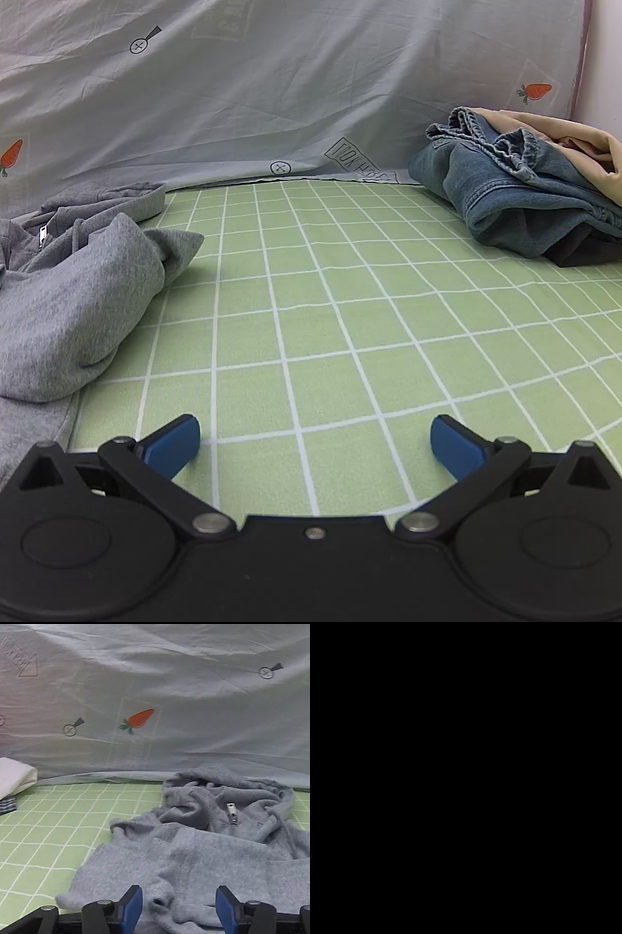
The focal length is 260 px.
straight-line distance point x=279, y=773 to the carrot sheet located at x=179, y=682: 27.8 centimetres.
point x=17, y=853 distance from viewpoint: 30.4 centimetres.
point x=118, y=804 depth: 43.1 centimetres.
